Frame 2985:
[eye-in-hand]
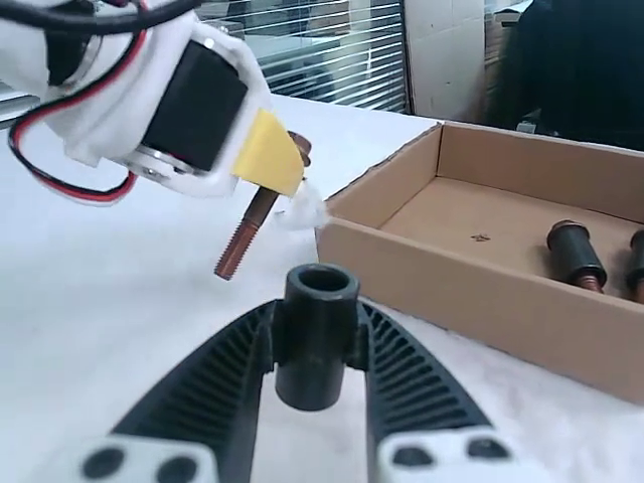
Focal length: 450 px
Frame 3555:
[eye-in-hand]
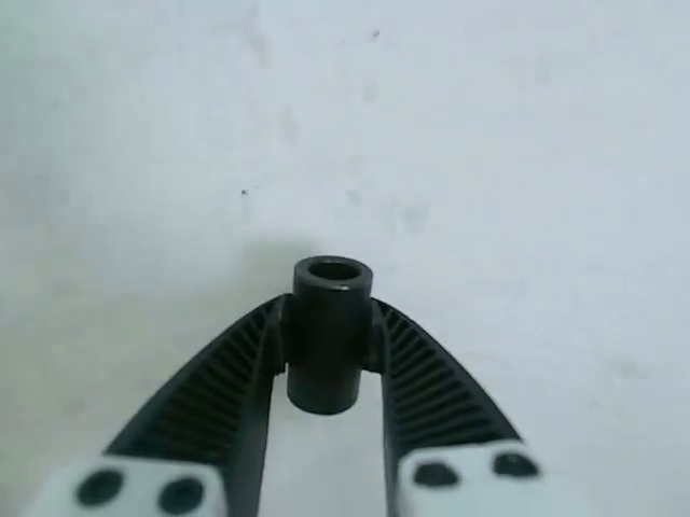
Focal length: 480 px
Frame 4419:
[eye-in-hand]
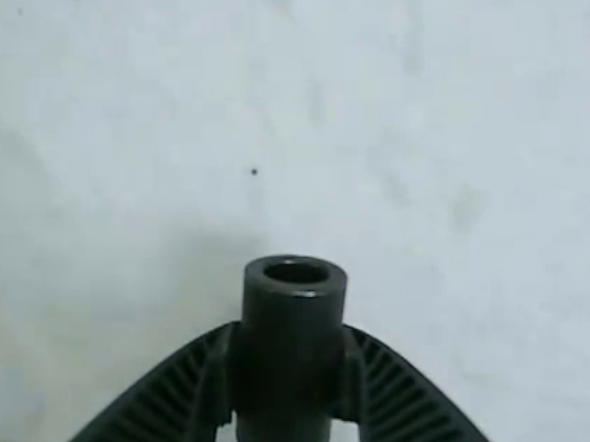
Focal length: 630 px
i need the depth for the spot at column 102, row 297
14.0 cm.
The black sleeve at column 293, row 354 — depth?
11.3 cm.
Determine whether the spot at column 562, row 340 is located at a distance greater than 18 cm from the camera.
No.
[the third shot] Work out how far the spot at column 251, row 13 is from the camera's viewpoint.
13.4 cm.
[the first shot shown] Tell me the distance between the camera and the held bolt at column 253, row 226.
19.0 cm.
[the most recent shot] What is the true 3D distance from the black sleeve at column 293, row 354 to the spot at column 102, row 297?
5.1 cm.
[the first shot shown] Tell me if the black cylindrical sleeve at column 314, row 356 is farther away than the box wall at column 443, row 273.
No.
